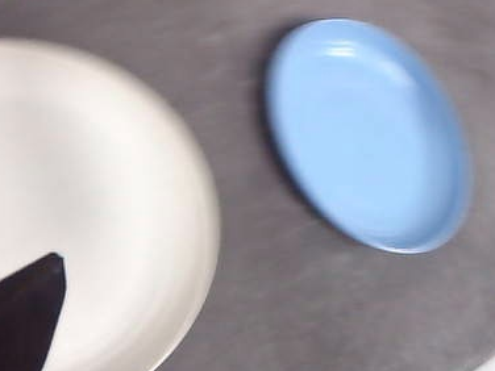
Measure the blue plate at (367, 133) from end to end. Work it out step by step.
Actual size ≈ 20.3 cm
Edges: (300, 25), (434, 248)
Size in the image = √((434 - 300)² + (248 - 25)²) = 260 px
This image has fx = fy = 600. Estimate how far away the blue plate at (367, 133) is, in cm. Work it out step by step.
Depth = focal length · actual size / size in the image = 600 · 20.3 / 260 = 46.8 cm
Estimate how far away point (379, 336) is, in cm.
43.1
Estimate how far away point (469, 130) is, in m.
0.588
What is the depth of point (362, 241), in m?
0.433
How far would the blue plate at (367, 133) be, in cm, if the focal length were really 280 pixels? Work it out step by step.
Depth = focal length · actual size / size in the image = 280 · 20.3 / 260 = 21.9 cm
